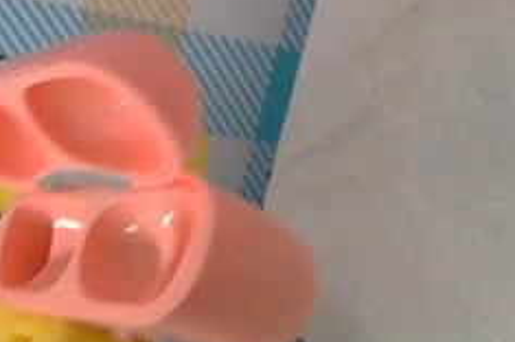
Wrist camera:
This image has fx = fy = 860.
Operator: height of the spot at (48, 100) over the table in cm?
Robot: 26.5 centimetres.
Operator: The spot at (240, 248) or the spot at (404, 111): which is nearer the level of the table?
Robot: The spot at (404, 111).
